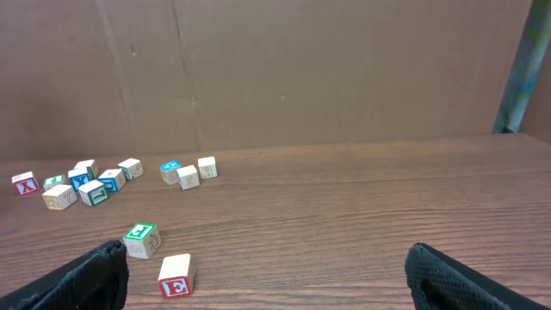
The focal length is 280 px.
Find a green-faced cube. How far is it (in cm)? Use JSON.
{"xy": [142, 237], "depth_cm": 34.0}
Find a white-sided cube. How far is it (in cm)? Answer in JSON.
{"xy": [60, 196], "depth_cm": 45.0}
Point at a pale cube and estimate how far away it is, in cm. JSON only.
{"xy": [188, 177], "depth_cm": 48.2}
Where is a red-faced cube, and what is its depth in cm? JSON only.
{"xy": [23, 181], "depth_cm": 50.2}
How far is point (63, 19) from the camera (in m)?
0.527
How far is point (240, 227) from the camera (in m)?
0.392
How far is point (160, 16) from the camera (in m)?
0.522
